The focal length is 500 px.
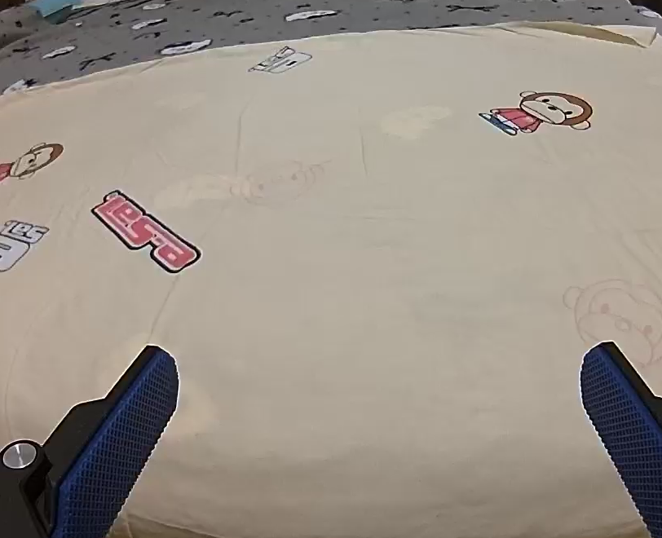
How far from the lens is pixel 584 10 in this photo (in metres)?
0.701

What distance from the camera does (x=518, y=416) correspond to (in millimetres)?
220

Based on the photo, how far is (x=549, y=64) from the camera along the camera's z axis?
1.764 ft

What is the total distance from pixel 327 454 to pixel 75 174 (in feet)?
1.310

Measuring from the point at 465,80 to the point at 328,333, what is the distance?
382mm

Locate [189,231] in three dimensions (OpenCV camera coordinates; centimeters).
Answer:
(-10.5, -2.6, 36.3)

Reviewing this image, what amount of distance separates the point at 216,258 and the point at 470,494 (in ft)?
0.717

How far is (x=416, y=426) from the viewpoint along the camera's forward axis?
0.228 m

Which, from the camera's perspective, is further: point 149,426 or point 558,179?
point 558,179

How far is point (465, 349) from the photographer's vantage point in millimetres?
254

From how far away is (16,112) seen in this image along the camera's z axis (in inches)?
26.11

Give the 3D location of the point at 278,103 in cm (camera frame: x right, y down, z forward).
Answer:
(-5.9, -17.9, 52.4)

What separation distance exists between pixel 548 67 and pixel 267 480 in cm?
54.8

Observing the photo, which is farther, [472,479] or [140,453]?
[472,479]

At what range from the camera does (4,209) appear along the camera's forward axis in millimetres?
435

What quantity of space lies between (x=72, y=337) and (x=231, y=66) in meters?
0.478

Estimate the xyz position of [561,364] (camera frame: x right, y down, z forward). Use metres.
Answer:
(0.116, 0.051, 0.235)

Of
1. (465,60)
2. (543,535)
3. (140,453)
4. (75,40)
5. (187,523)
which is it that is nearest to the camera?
(140,453)

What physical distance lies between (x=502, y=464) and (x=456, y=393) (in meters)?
0.043

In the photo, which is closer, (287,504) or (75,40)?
(287,504)

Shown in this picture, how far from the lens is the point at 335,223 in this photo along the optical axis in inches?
13.78

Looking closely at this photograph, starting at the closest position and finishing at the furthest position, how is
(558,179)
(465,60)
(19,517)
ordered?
(19,517), (558,179), (465,60)

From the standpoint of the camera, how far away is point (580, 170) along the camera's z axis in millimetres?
361
